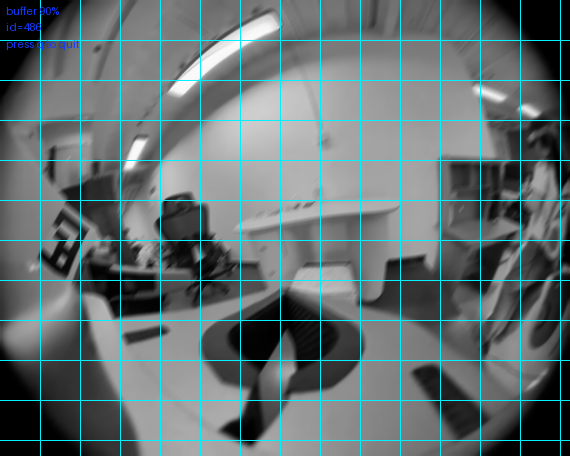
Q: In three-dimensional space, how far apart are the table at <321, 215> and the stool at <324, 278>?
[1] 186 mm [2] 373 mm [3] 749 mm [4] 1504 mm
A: [2]
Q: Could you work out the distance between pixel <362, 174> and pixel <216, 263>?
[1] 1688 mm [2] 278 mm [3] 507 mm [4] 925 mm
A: [1]
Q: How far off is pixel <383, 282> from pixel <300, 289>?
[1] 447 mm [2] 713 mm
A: [2]
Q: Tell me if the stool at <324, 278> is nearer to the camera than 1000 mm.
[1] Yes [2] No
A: [1]
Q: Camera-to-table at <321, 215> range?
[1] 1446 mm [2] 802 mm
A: [2]
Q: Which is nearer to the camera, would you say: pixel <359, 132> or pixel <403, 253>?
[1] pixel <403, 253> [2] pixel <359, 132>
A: [2]
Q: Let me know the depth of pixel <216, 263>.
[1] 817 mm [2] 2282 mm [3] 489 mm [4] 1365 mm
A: [4]
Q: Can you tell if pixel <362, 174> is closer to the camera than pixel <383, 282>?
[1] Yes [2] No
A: [2]
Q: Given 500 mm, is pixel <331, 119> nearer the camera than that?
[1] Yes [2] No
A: [2]
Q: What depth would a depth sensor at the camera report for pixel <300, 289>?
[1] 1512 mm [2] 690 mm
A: [2]
